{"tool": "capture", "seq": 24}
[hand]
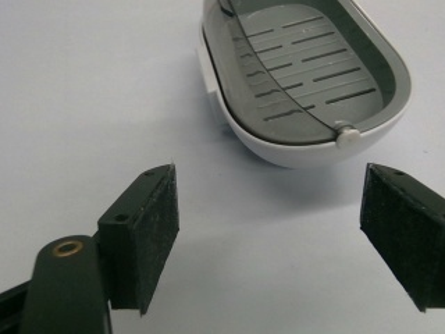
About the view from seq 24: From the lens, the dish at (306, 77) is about 15.6 centimeters away.
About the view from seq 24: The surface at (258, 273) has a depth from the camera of 13.0 centimeters.
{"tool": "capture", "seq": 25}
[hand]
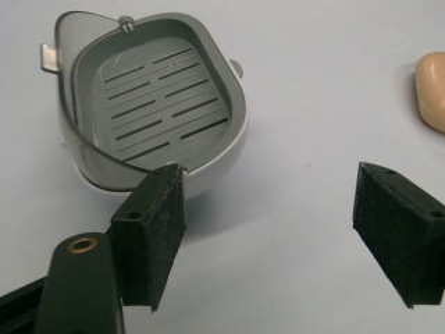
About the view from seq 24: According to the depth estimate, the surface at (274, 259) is 13.4 centimeters from the camera.
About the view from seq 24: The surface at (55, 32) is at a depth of 20.8 centimeters.
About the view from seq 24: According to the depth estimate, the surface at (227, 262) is 13.2 centimeters from the camera.
